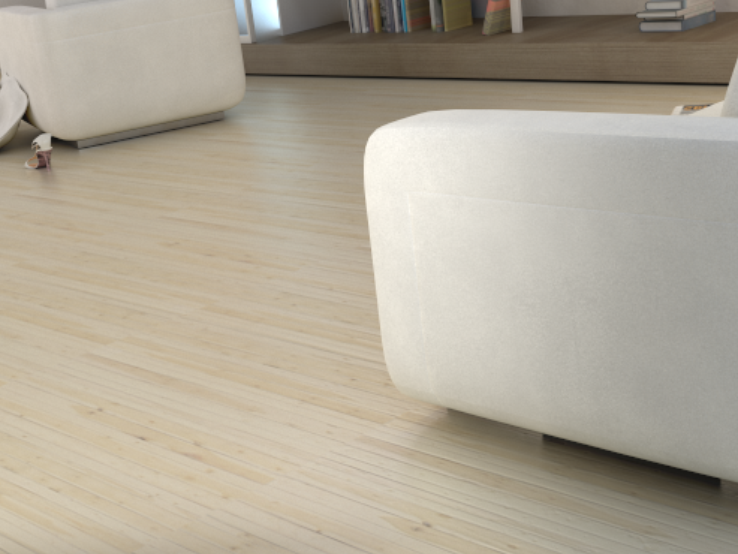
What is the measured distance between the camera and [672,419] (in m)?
1.96

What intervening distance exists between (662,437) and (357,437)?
0.61m

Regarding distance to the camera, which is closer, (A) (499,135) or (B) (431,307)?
(A) (499,135)

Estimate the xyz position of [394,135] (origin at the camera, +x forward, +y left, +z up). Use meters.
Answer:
(2.19, -0.04, 0.23)

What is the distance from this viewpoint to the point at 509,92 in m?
5.60

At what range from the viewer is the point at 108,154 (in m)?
5.39

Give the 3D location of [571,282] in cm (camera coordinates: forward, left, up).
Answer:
(202, -30, -1)

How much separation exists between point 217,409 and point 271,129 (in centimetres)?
300

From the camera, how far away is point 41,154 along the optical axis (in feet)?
17.1

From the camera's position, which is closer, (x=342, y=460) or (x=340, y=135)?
(x=342, y=460)

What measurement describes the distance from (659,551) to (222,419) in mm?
957

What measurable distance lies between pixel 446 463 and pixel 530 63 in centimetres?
373

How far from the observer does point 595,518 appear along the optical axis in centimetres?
201

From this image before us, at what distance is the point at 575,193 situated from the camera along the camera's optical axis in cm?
197

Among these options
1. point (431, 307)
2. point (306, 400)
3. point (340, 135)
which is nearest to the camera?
point (431, 307)

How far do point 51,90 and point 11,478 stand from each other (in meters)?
3.29

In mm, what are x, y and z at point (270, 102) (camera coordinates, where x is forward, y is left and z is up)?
(6127, 455, 795)

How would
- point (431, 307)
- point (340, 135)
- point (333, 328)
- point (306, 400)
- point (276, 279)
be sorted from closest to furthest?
point (431, 307) < point (306, 400) < point (333, 328) < point (276, 279) < point (340, 135)

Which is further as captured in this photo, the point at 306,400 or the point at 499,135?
the point at 306,400

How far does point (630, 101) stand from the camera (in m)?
5.10

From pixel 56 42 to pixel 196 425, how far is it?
3223mm

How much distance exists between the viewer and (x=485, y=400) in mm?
2228

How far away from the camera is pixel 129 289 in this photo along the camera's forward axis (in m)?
3.49
